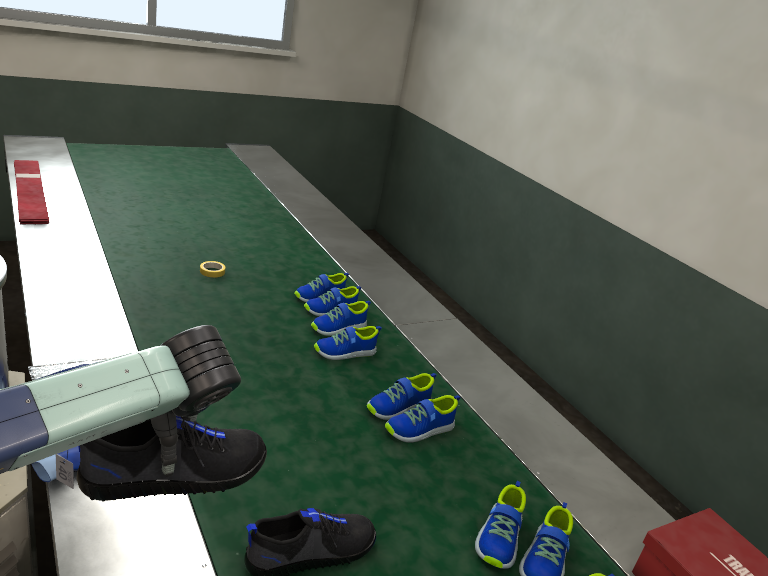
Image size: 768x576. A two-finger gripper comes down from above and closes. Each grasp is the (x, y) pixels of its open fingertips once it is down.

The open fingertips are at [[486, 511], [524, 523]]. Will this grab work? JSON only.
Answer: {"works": true}

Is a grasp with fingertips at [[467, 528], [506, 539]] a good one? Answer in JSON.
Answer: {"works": false, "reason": "finger_hits_object"}

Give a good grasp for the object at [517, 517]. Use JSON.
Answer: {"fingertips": [[485, 515], [525, 527]]}

